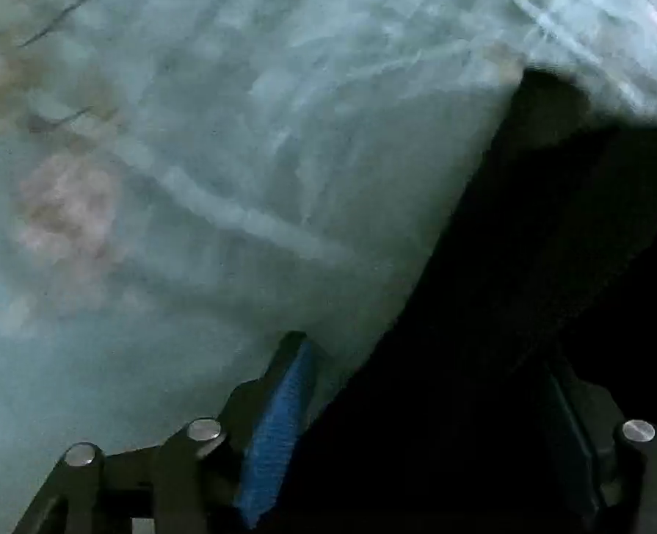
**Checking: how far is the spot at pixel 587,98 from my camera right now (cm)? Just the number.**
12.6

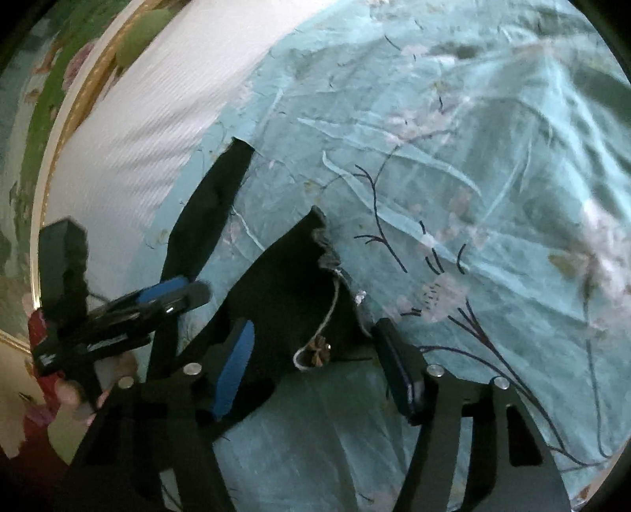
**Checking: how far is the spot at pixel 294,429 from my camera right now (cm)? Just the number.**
13.7

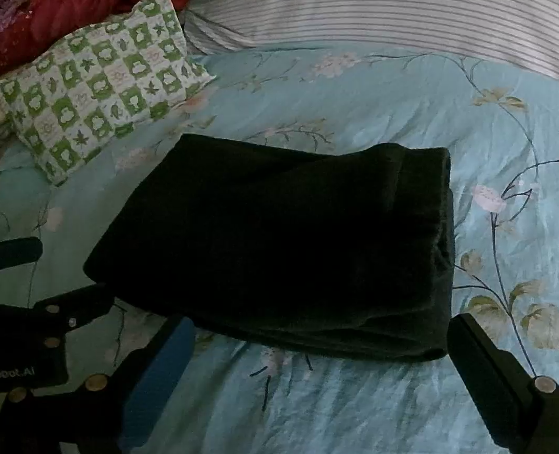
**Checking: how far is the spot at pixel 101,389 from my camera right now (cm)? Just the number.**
6.9

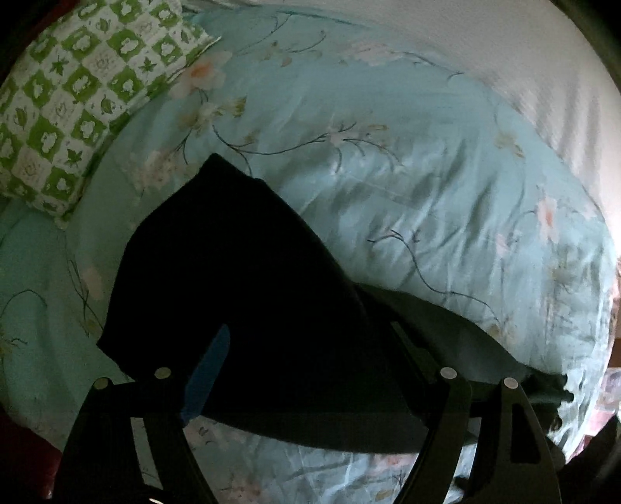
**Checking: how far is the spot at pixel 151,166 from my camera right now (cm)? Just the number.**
20.5

